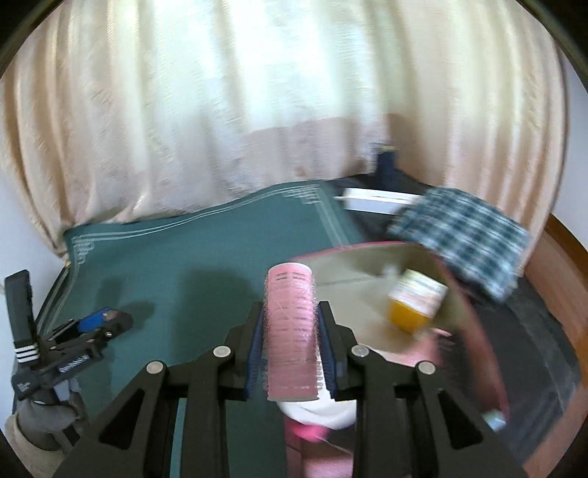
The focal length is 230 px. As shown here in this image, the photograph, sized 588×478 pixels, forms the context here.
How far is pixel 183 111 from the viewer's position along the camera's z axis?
1.113ft

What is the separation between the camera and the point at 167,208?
48.5 centimetres

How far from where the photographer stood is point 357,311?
0.256m

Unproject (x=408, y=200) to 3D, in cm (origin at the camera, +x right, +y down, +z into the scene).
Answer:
(22.3, -9.4, 37.6)

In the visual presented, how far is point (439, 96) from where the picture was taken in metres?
0.311

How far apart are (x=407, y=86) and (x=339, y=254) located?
17.79 inches

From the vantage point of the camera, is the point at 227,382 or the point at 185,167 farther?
the point at 185,167

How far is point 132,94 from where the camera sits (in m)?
0.310

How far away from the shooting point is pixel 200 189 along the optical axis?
0.489m

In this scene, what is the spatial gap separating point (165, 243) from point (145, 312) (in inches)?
7.59

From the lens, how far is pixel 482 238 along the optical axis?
0.710 feet

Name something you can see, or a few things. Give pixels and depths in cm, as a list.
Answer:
- roller (291, 331): 10.0 cm
- curtain (257, 110): 41.5 cm
- cloth (176, 272): 37.3 cm
- jar (415, 301): 19.7 cm
- box (474, 324): 14.7 cm

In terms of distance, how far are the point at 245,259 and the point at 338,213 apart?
0.192 m

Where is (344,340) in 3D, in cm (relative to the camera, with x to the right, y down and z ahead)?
(2.2, 3.6, 8.5)

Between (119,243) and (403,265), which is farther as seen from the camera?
(119,243)

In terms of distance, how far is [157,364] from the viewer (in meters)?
0.063

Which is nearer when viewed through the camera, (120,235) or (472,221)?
(472,221)

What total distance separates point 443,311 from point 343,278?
139 mm
